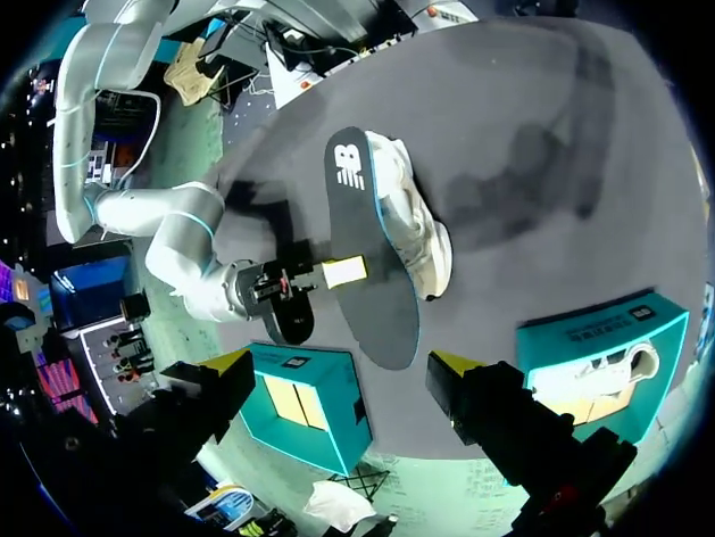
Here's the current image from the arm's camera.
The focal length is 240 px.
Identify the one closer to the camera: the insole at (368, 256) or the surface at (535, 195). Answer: Closer: the insole at (368, 256)
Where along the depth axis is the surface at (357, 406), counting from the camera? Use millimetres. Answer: That's 503 millimetres.
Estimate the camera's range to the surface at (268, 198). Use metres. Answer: It's 0.556 metres away.
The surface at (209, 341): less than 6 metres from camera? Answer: Yes.
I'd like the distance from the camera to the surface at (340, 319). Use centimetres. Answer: Close to 51.7 centimetres.
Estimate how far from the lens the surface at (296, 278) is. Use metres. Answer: I'd say 0.258 metres.
